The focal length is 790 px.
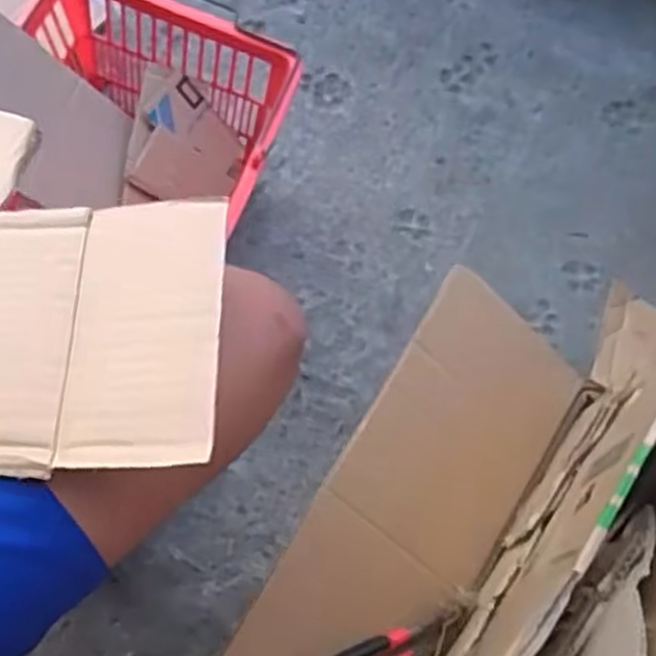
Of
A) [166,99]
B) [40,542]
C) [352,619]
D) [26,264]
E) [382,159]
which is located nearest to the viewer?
[40,542]

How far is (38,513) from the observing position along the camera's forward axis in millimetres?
377

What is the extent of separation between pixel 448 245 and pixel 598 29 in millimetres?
381

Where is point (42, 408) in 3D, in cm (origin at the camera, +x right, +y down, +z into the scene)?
(-14.5, 4.1, 38.2)

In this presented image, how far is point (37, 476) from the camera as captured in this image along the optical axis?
1.204 feet

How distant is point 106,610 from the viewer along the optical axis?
0.862m

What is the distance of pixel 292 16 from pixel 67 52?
340 millimetres

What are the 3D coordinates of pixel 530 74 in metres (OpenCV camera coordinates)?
(0.265, -0.341, 1.142)

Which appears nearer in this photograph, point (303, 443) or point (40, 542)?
point (40, 542)

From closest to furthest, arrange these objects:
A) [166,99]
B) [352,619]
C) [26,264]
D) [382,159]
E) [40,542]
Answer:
[40,542], [26,264], [352,619], [166,99], [382,159]

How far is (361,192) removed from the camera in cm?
105.7

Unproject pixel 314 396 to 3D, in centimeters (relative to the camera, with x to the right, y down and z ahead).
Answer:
(-2.0, 8.5, 97.4)

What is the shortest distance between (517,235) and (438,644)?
0.559 meters

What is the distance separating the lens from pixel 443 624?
0.692 meters

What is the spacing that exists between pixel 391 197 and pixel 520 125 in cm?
20.2

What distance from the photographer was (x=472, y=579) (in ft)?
2.344

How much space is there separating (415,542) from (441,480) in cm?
5.7

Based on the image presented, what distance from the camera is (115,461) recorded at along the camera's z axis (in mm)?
364

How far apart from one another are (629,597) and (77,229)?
0.383 meters

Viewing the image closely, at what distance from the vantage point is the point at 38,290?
0.413m

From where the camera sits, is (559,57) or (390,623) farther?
(559,57)

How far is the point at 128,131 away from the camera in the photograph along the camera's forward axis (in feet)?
2.863

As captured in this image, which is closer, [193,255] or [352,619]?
[193,255]
